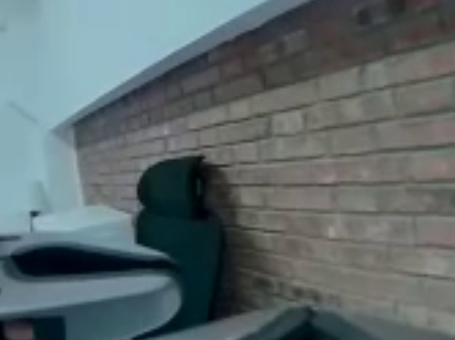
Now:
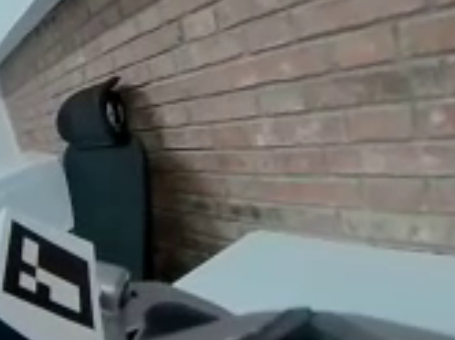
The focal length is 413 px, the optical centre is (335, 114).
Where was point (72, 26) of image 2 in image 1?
[162, 100]
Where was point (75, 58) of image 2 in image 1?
[159, 130]
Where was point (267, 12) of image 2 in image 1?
[352, 123]
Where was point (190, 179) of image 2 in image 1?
[257, 257]
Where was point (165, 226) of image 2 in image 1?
[225, 296]
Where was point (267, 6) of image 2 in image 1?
[352, 118]
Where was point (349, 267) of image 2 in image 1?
out of view
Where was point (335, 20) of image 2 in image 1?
[413, 139]
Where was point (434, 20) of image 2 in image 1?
out of view
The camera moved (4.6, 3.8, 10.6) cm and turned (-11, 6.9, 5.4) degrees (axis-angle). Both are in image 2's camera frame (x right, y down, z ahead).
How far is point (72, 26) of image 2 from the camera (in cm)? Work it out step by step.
In image 1: (162, 100)
Lens distortion: too large to triangulate
Estimated depth ≈ 112.6 cm
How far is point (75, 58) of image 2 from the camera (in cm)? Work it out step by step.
In image 1: (159, 130)
Lens distortion: too large to triangulate
Estimated depth ≈ 117.8 cm
